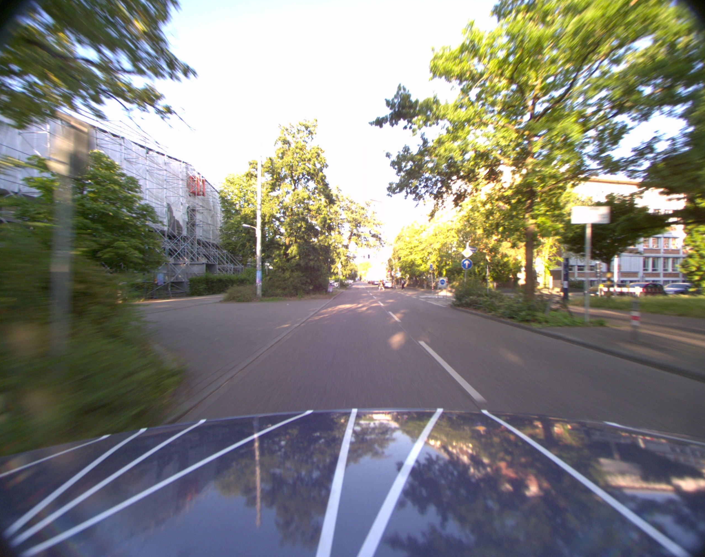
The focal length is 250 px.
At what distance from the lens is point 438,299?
2099 cm

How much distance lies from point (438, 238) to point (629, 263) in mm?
34476

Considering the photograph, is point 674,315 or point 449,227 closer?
point 674,315

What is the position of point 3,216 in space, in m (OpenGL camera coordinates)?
(-3.24, 0.57, -2.40)

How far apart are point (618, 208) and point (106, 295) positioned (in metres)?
19.4

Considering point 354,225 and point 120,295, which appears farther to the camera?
point 354,225

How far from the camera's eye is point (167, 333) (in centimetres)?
769

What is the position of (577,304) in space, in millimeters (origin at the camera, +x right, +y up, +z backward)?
(12071, -1413, -13343)

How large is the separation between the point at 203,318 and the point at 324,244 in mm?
11732

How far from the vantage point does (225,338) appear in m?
7.13

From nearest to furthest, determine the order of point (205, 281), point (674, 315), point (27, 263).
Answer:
1. point (27, 263)
2. point (674, 315)
3. point (205, 281)

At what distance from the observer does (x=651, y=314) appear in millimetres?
9928

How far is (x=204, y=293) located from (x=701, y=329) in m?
27.7

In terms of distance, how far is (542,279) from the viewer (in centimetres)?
3201

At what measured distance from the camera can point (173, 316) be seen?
10800 millimetres

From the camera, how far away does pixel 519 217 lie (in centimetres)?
1008

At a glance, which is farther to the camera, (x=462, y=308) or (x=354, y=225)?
(x=354, y=225)

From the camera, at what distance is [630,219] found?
10.4 m

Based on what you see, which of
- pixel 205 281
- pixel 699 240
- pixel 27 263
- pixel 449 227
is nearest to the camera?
pixel 27 263

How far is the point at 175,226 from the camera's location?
95.0 ft

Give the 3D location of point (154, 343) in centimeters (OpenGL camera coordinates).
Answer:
(-505, -166, -650)

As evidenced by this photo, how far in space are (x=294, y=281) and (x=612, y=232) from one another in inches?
739

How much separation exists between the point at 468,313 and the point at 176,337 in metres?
11.0
